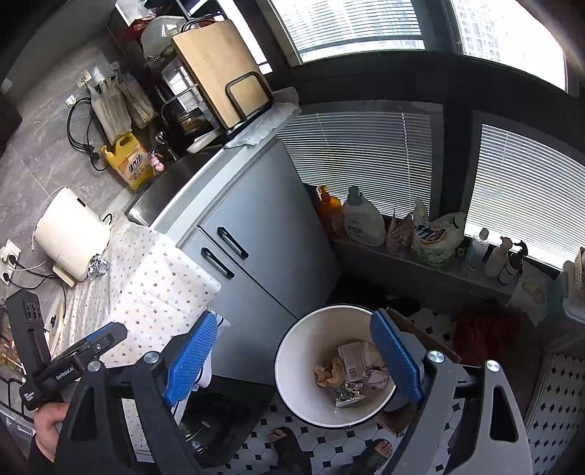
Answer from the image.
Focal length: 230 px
What's the depth to the spot at pixel (x=461, y=267)? [millimetres]

~621 millimeters

Can you tell how far the spot at pixel (x=416, y=324) is from the camera? [millimetres]

~912 millimeters

Tell which is farther away: the spot at pixel (x=242, y=340) or the spot at pixel (x=137, y=332).

the spot at pixel (x=242, y=340)

